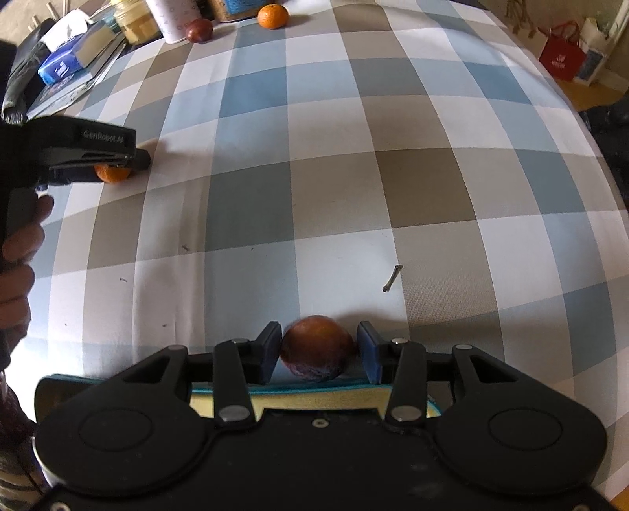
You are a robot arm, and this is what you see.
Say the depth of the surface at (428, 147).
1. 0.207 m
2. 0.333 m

1.

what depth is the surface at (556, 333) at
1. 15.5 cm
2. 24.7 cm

1.

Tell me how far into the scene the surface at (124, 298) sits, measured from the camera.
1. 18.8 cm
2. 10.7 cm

1.

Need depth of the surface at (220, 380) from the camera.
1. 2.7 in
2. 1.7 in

1.

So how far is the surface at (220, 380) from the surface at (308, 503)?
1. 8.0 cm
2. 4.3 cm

2.

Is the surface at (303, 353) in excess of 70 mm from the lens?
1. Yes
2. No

1.

